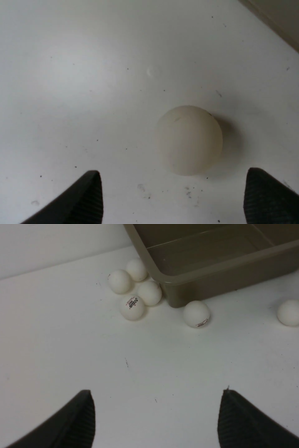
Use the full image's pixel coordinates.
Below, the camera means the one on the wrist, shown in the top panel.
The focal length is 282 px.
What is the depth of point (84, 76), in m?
0.204
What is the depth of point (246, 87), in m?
0.179
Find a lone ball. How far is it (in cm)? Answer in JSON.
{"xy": [189, 139], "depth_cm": 15.0}
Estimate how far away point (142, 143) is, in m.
0.191
